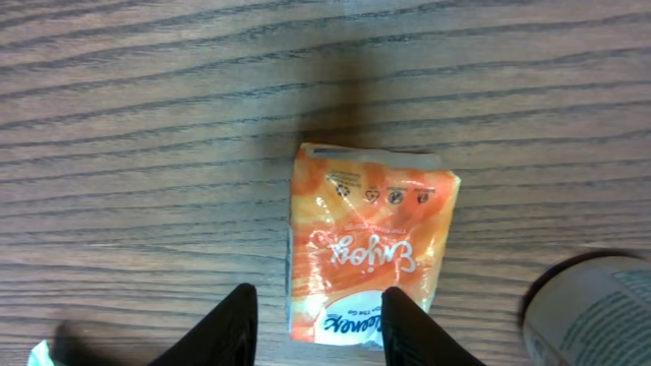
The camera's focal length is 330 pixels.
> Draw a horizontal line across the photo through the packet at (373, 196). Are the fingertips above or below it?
In the photo, the fingertips are below the packet at (373, 196).
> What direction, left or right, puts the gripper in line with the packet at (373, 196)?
Pretty sure it's right.
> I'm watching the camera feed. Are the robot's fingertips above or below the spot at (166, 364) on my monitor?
The robot's fingertips appear above the spot at (166, 364) in the photo.
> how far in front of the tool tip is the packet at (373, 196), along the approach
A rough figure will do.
About 2 centimetres along the axis.
